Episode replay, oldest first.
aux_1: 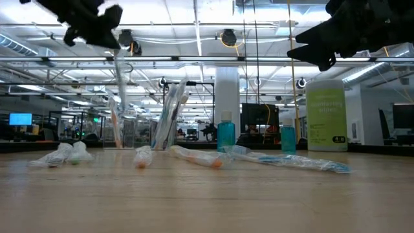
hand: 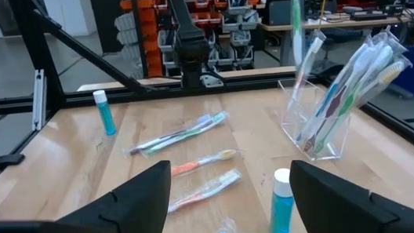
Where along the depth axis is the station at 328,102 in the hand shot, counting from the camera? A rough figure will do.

39 cm

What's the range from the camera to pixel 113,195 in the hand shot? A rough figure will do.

7 cm

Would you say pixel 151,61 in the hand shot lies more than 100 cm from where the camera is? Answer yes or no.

Yes

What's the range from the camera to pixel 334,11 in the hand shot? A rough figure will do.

274 cm

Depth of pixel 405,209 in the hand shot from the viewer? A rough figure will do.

6 cm

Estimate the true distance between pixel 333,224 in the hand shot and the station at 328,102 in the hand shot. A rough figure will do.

35 cm

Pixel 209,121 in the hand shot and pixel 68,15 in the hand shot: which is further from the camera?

Pixel 68,15 in the hand shot

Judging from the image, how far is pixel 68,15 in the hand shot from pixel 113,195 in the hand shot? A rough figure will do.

537 cm

